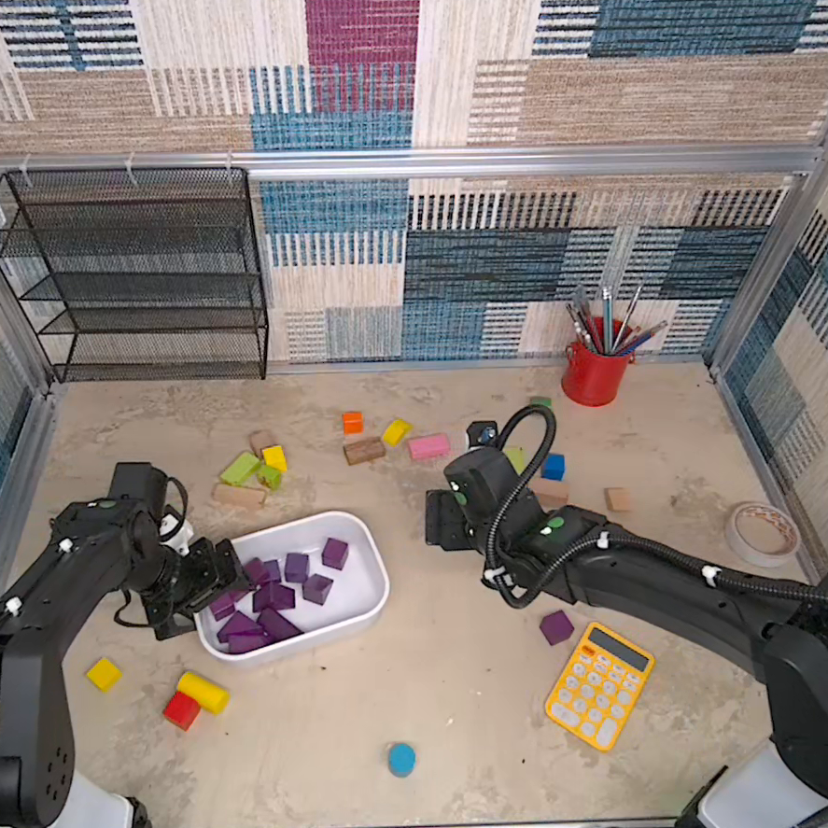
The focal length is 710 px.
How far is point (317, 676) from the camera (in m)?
0.893
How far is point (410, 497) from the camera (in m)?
1.062
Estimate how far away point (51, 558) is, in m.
0.581
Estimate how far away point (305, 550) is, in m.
0.991
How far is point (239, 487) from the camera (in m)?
1.066
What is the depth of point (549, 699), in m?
0.867
